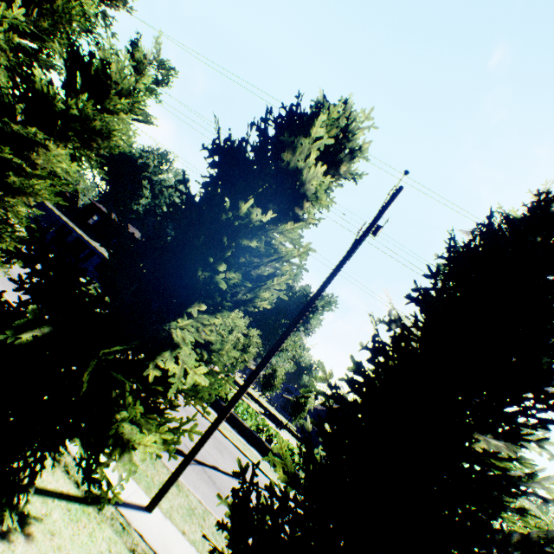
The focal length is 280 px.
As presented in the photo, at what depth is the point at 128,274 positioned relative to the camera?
5387 mm

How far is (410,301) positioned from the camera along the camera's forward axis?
570cm

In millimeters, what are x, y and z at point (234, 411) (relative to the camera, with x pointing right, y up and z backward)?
(-3234, -10159, -20906)

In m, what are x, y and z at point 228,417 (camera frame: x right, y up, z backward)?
(-3.52, -10.31, -20.30)

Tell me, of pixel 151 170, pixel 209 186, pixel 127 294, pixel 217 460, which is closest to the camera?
pixel 127 294

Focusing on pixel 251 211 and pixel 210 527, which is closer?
pixel 251 211

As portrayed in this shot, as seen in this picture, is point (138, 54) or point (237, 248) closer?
point (237, 248)

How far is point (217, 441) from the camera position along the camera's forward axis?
15039 mm

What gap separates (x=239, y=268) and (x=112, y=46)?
6723 millimetres

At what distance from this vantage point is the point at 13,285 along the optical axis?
40.9 ft

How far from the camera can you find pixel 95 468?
3984 mm

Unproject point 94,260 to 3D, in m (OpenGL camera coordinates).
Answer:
(-23.25, 2.04, -35.34)

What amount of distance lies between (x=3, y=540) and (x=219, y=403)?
1775 centimetres

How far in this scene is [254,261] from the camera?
255 inches

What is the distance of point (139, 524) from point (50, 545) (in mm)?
2009

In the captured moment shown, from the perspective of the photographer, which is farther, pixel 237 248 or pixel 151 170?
pixel 151 170

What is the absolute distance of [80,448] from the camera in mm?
3479

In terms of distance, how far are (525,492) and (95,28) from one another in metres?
17.6

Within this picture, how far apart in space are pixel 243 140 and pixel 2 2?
1033 centimetres

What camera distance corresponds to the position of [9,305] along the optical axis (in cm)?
478

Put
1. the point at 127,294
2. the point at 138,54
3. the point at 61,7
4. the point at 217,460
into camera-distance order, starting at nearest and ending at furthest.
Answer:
the point at 127,294
the point at 138,54
the point at 61,7
the point at 217,460

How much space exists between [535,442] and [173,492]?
842 centimetres

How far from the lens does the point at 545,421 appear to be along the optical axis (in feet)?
12.2
